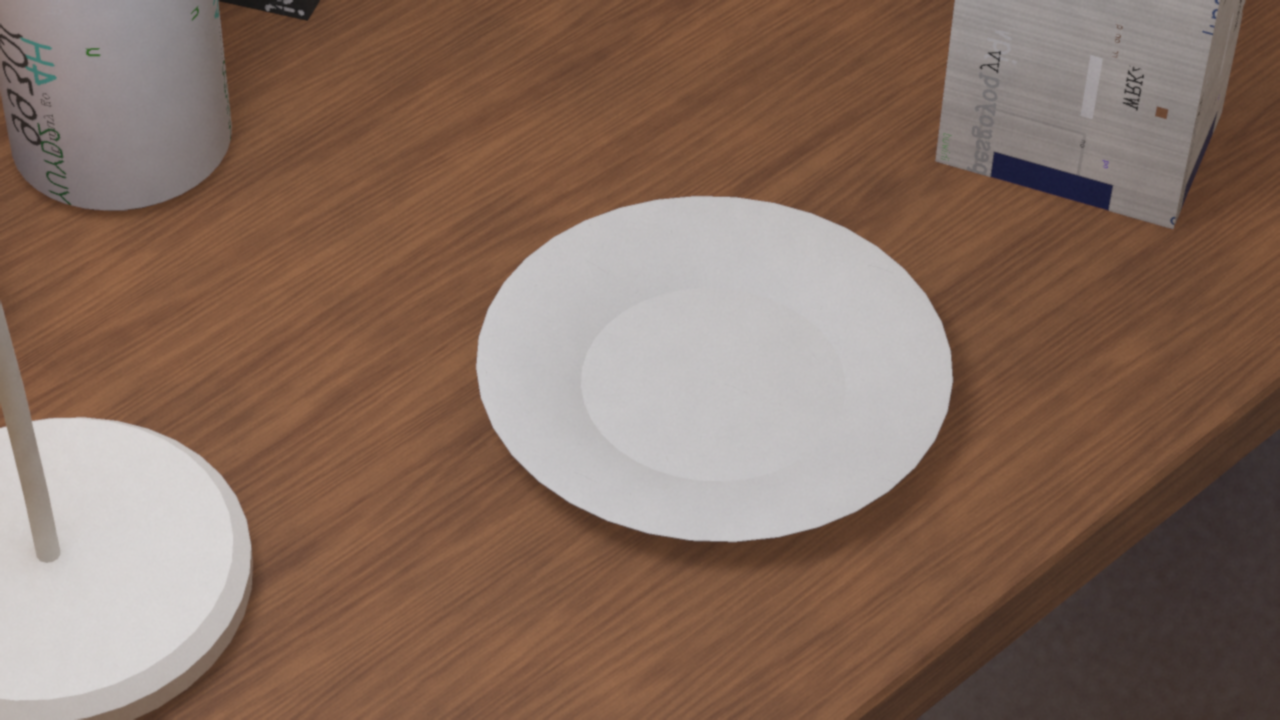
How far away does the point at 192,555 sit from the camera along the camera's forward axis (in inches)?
35.72

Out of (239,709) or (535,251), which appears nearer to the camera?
(239,709)

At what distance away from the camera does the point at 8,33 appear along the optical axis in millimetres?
984

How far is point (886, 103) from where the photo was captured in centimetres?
108.3

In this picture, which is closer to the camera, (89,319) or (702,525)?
(702,525)

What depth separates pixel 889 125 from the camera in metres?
1.07

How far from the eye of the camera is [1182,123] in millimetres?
1005

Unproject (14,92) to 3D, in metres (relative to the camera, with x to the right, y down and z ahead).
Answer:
(-0.211, -0.090, 1.006)

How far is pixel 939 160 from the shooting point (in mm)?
1060

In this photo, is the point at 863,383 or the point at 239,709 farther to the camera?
the point at 863,383

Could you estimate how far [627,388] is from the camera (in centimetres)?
97.7

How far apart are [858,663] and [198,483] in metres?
0.21

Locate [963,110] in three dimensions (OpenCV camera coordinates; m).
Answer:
(0.113, -0.087, 1.039)

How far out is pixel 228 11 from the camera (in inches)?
43.77

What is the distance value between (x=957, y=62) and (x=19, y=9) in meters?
0.32

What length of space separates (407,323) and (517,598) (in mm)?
124

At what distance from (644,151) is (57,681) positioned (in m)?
0.31

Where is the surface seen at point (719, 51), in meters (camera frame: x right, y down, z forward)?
(0.029, -0.114, 1.101)

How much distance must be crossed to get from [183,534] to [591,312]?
0.540 feet

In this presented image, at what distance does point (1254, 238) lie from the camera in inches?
40.85

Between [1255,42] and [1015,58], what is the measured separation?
14.0cm
